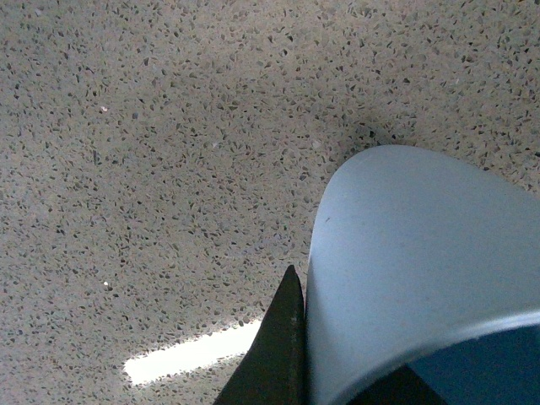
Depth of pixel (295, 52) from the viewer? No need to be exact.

The distance from the camera to pixel (295, 52) comes out to 14 cm.

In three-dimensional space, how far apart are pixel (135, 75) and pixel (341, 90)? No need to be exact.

Taking depth into account, pixel (135, 75) and pixel (341, 90) are 9 cm apart.

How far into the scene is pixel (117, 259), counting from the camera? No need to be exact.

Pixel (117, 259) appears at a camera distance of 18 cm.

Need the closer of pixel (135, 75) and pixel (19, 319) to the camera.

Of pixel (135, 75) and pixel (19, 319), nearest the camera position is pixel (135, 75).

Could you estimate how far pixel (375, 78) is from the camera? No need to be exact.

The camera is separated from pixel (375, 78) by 14 cm.

